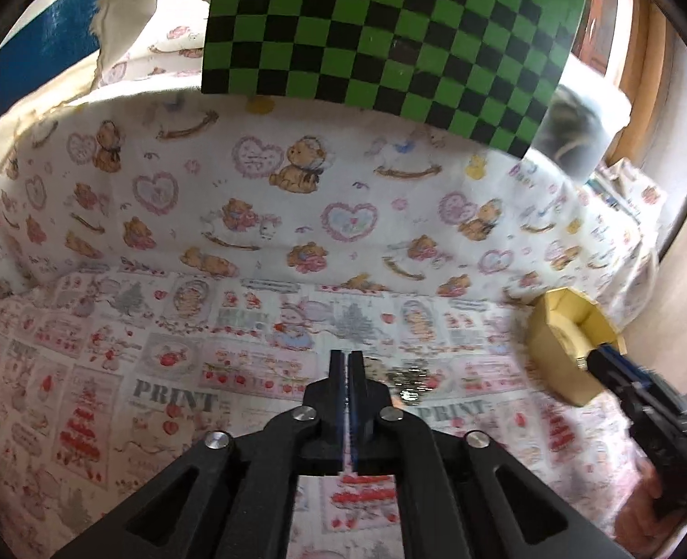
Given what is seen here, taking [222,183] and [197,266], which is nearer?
[222,183]

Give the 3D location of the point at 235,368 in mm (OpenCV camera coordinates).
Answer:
(-64, 53, 152)

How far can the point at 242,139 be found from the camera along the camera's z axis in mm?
131

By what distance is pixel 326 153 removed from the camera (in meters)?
0.144

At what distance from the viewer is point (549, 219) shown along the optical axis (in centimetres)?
18.4

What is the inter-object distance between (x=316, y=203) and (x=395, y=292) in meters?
0.104

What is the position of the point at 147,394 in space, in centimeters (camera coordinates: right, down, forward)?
(-11.3, 6.6, 12.2)

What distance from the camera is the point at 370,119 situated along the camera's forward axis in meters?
0.131

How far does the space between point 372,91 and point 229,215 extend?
11.3cm

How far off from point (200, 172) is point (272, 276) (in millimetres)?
95

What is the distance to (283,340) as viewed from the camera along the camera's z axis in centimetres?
17.5

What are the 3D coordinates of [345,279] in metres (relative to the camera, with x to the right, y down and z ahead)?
(0.001, 0.000, 0.217)

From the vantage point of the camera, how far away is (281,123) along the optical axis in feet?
0.421

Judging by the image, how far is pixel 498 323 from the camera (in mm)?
232

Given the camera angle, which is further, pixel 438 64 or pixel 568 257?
pixel 568 257

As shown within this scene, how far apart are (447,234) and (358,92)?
0.401 ft

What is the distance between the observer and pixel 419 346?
0.198 meters

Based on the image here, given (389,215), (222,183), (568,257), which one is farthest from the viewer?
(568,257)

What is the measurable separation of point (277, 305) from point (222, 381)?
0.069 metres

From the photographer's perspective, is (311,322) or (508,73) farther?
(311,322)

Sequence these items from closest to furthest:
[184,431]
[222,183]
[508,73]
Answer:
[508,73]
[184,431]
[222,183]

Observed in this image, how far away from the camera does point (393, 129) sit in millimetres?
135

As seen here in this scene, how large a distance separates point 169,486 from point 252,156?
0.501ft
